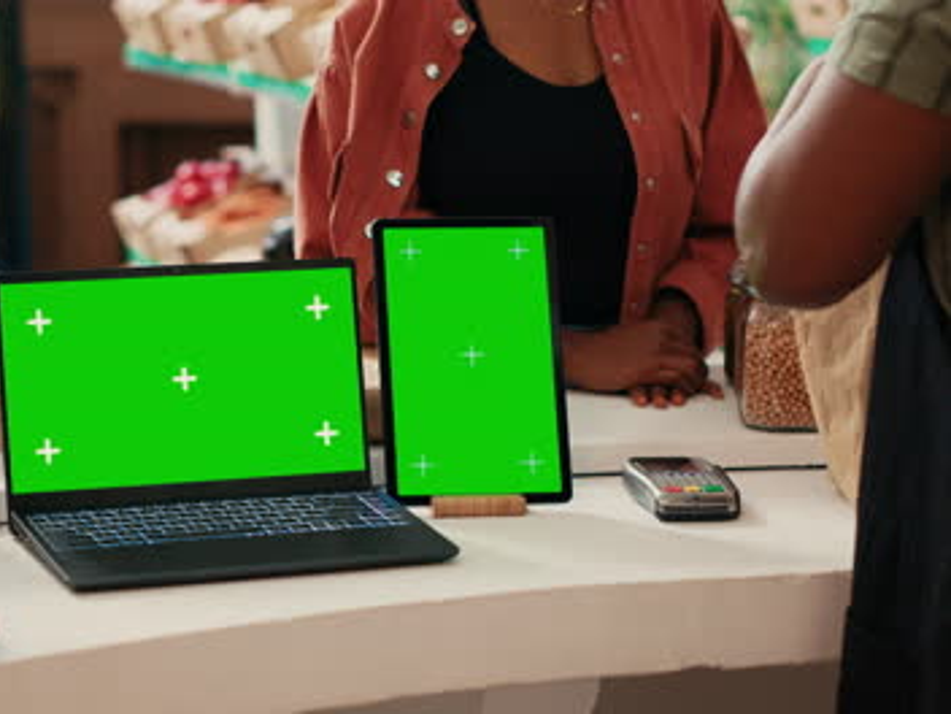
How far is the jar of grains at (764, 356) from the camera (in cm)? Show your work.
Opposite edges: (737, 278), (771, 432)
Physical size ≈ 18.0 cm
Apparent size = √((771 − 737)² + (432 − 278)²) = 158 px
Focal length ≈ 2130 px
Depth = focal length × physical size ÷ apparent size = 2130 × 18.0 ÷ 158 = 242.7 cm
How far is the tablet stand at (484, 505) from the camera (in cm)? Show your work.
Opposite edges: (430, 507), (527, 506)
Physical size ≈ 10.0 cm
Apparent size = √((527 − 430)² + (507 − 506)²) = 97 px
Depth = focal length × physical size ÷ apparent size = 2130 × 10.0 ÷ 97 = 219.6 cm
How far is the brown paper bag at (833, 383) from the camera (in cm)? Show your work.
Opposite edges: (885, 263), (853, 503)
Physical size ≈ 23.9 cm
Apparent size = √((885 − 853)² + (503 − 263)²) = 242 px
Depth = focal length × physical size ÷ apparent size = 2130 × 23.9 ÷ 242 = 210.4 cm
